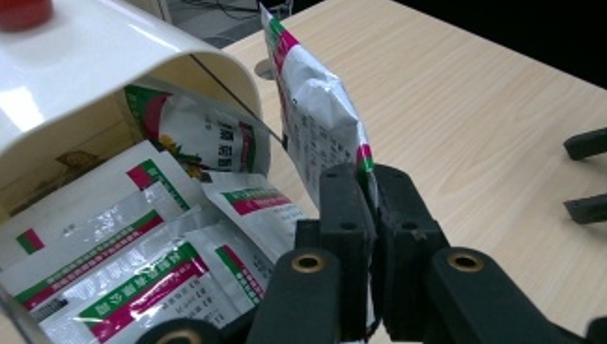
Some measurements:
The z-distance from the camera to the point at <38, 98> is 14.0 cm.
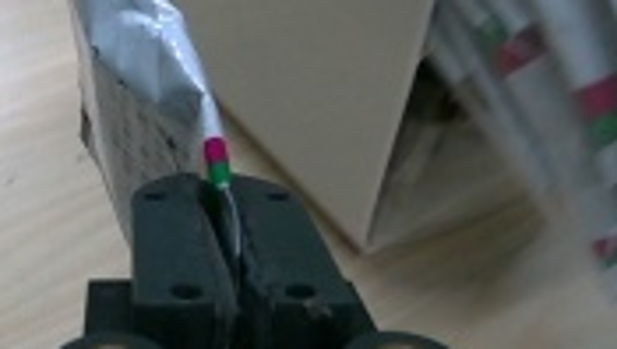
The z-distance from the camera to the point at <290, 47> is 25.1 cm.
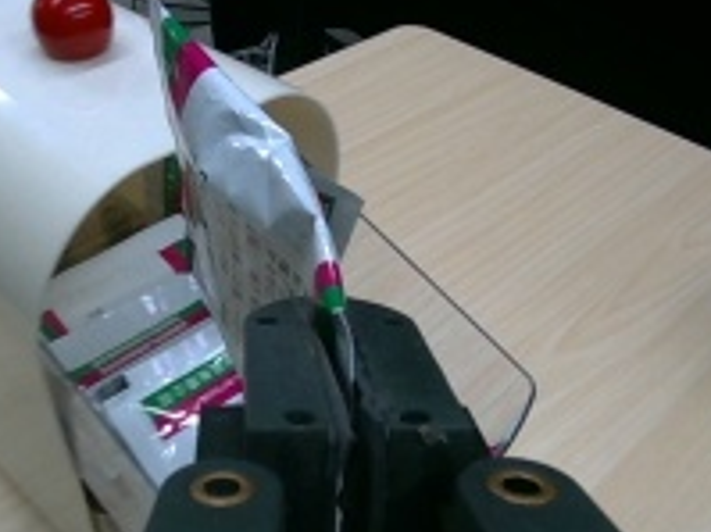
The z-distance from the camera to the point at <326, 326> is 10.3 cm.
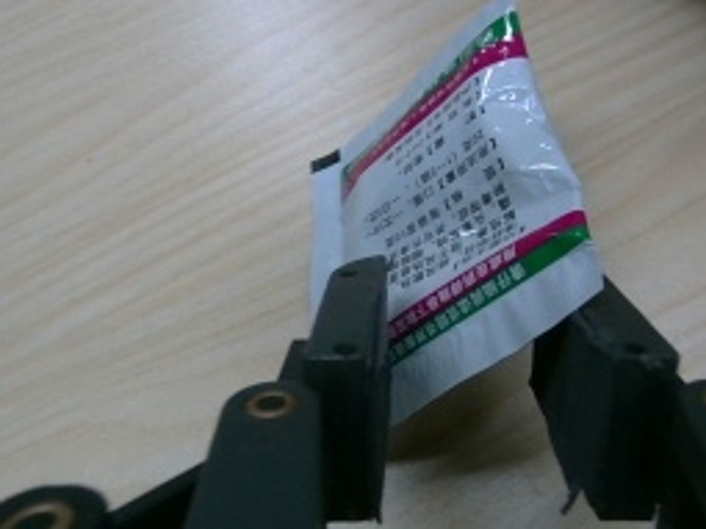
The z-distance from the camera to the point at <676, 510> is 6.7 cm.
